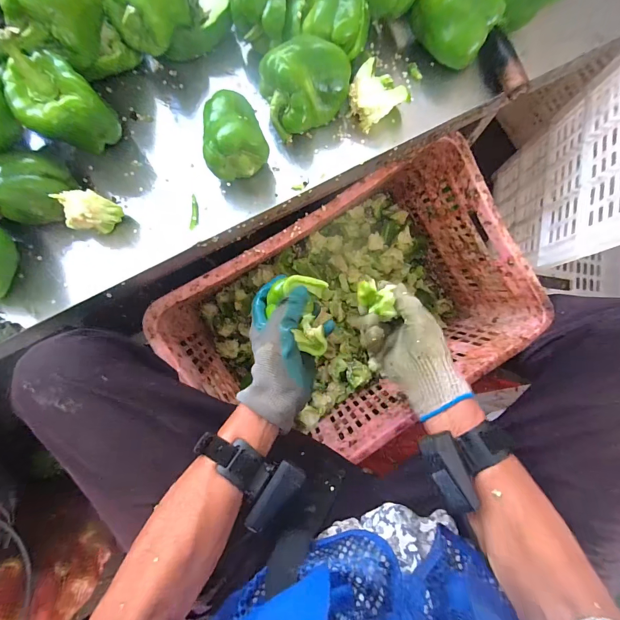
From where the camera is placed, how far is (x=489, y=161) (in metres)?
0.835

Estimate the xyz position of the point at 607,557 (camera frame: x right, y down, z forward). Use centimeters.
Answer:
(27.7, 23.0, 32.1)

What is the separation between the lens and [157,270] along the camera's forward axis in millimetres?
423

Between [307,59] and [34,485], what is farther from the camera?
[34,485]

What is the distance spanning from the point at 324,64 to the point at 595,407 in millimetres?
464

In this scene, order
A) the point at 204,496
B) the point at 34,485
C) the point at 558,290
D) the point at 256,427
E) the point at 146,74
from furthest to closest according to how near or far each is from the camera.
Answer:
1. the point at 558,290
2. the point at 34,485
3. the point at 146,74
4. the point at 256,427
5. the point at 204,496

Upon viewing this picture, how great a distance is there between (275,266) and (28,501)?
56.2 centimetres

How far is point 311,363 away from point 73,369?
0.797 feet

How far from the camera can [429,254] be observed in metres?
0.725

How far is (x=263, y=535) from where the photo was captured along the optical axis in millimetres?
366

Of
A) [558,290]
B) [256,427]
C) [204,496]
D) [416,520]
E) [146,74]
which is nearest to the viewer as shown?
[204,496]

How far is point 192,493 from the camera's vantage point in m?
0.314

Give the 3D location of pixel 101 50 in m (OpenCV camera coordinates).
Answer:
(-0.231, -0.287, 0.381)

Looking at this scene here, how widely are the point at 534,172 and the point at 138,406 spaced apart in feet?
2.484

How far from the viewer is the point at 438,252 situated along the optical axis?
70.3 centimetres

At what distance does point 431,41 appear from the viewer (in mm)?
415

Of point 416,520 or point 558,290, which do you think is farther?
point 558,290

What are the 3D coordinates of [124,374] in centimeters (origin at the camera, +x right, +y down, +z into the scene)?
(-17.9, 6.3, 33.2)

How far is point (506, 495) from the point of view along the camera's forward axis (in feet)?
1.022

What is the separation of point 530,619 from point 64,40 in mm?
668

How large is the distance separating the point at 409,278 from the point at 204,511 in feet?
1.838

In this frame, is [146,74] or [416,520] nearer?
[416,520]

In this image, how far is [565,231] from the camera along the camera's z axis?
21.44 inches
